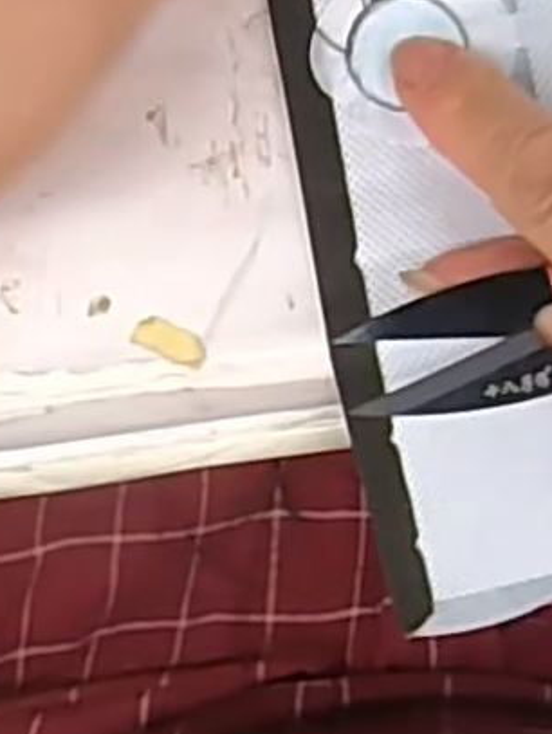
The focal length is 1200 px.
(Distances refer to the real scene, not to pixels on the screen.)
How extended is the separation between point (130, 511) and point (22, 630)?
57 mm

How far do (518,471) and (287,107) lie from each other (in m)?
0.084

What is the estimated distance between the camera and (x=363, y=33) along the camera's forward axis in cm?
22.0

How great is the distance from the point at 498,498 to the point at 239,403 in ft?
0.179

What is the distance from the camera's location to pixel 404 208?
22.1 centimetres

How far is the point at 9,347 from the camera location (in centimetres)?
23.5

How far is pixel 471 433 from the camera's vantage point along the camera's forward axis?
0.755ft

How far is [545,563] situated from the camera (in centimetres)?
24.4

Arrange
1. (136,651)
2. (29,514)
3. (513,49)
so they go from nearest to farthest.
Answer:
(513,49)
(136,651)
(29,514)

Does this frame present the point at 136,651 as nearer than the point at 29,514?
Yes

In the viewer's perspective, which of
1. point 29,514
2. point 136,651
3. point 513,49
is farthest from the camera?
point 29,514

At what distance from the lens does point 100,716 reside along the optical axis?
16.91 inches

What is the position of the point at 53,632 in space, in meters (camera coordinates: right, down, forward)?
(-0.081, 0.097, 0.466)

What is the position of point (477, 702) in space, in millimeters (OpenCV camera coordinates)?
(66, 109, 398)

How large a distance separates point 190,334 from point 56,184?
3.9 cm

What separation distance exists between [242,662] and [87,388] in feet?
0.719

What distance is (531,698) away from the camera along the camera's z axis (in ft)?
1.318

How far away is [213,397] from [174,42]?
0.069 m

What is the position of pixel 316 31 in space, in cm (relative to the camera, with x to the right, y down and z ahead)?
(0.7, -6.3, 22.1)

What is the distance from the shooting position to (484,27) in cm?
21.7

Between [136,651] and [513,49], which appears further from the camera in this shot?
[136,651]

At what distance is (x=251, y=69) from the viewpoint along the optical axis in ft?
0.744
